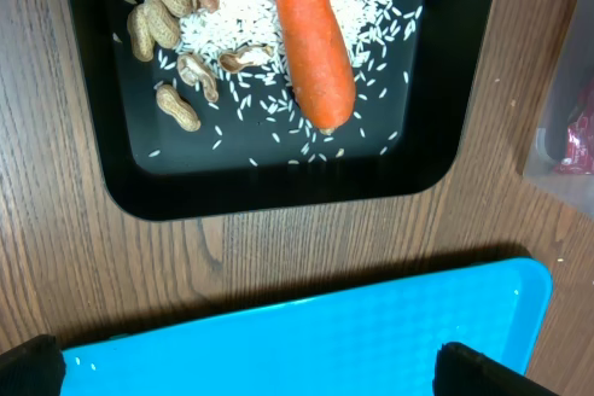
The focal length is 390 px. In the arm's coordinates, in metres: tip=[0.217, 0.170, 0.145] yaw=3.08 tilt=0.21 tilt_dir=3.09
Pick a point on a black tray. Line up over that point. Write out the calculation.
Black tray: at (198, 181)
Going straight down, the gripper lands at: (194, 164)
Offset right in the image ≈ 0.002 m
Offset up in the image ≈ -0.010 m
Image right, in the arm's axes = (cos(yaw), sin(yaw)) = (cos(3.08), sin(3.08)) = (-0.998, 0.062)
Image up, in the arm's axes = (-sin(yaw), cos(yaw)) = (-0.062, -0.998)
Move = offset right × image right + offset up × image up = 0.002 × (-0.998, 0.062) + (-0.010) × (-0.062, -0.998) = (-0.001, 0.010) m
New position = tip + move = (0.217, 0.170) + (-0.001, 0.010) = (0.216, 0.180) m
Distance to move = √((-0.001)² + 0.010²) = 0.010 m
Already lined up (within 0.02 m)? 0.010 < 0.02, so yes
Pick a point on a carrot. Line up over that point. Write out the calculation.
Carrot: at (316, 52)
Going straight down, the gripper lands at: (194, 164)
Offset right in the image ≈ 0.058 m
Offset up in the image ≈ 0.062 m
Image right, in the arm's axes = (cos(yaw), sin(yaw)) = (cos(3.08), sin(3.08)) = (-0.998, 0.062)
Image up, in the arm's axes = (-sin(yaw), cos(yaw)) = (-0.062, -0.998)
Move = offset right × image right + offset up × image up = 0.058 × (-0.998, 0.062) + 0.062 × (-0.062, -0.998) = (-0.062, -0.058) m
New position = tip + move = (0.217, 0.170) + (-0.062, -0.058) = (0.155, 0.112) m
Distance to move = √((-0.062)² + (-0.058)²) = 0.085 m
Already lined up (within 0.02 m)? 0.085 ≥ 0.02, so no
